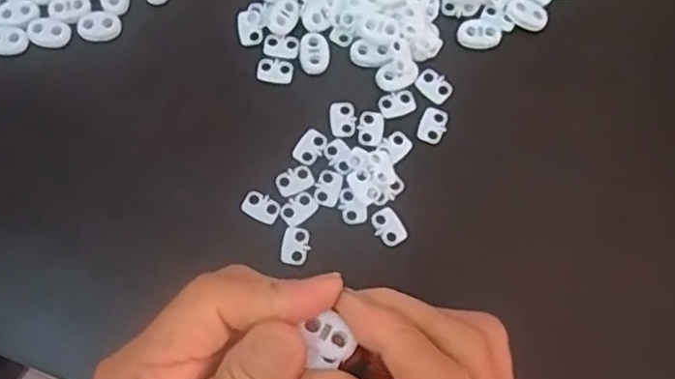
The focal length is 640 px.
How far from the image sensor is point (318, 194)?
326mm

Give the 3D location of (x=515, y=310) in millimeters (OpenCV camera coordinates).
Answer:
(86, 60, 322)

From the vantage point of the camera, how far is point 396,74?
0.344m

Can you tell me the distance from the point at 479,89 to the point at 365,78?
0.200 ft

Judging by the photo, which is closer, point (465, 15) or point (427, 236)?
point (427, 236)

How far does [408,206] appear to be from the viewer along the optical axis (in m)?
0.329

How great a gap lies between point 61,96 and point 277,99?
11.5cm

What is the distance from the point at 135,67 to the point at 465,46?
6.96 inches

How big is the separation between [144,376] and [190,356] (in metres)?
0.016

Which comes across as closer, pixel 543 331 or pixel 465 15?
pixel 543 331

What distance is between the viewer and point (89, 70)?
1.110 feet

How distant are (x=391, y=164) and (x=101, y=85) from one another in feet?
0.523

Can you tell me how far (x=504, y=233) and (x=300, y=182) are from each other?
0.346 ft

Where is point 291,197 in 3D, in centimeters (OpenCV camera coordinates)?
(-2.3, 0.4, 32.5)

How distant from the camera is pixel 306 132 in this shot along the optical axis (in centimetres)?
33.4

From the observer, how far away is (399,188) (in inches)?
13.01

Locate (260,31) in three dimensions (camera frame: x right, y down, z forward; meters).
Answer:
(-0.042, -0.084, 0.348)

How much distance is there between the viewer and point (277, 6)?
13.77 inches

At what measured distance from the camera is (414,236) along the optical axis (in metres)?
0.325

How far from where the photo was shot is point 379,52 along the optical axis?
0.347m
